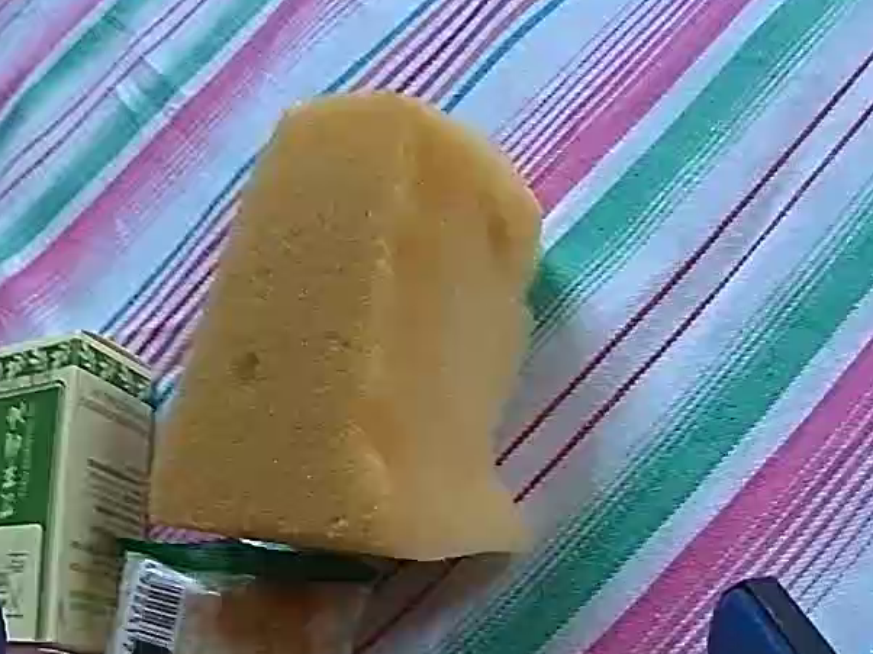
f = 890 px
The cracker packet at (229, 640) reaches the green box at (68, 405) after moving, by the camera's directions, 38 millimeters left, 41 millimeters up and 28 millimeters forward.
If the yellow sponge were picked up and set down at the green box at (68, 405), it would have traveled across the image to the left.
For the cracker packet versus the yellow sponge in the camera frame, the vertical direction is down.
